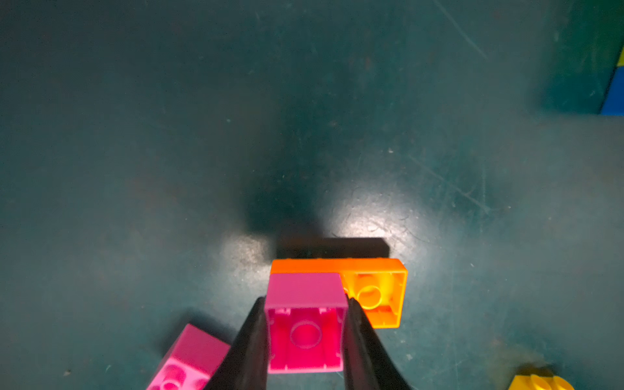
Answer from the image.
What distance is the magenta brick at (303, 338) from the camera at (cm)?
That's 8.3 centimeters.

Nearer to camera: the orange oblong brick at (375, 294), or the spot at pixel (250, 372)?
The nearer one is the spot at pixel (250, 372).

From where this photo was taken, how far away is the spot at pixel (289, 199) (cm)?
I'd estimate 9.9 centimeters.

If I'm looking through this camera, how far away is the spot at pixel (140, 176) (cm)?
Maybe 9.4 centimeters.

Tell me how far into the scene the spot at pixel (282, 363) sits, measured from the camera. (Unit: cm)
About 8.5 centimeters.

